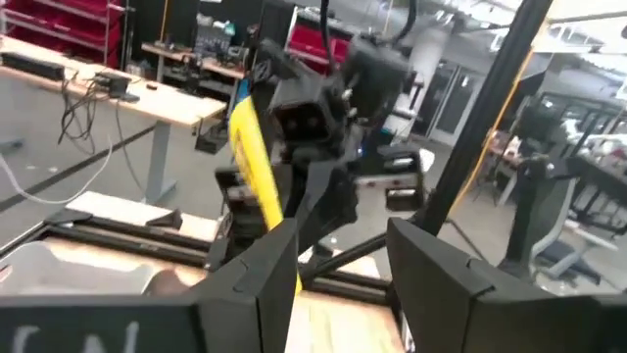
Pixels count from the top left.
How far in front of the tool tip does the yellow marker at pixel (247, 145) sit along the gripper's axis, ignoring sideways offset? The yellow marker at pixel (247, 145) is 8 centimetres ahead.
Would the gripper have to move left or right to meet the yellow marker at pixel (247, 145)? Left, judging by the image.
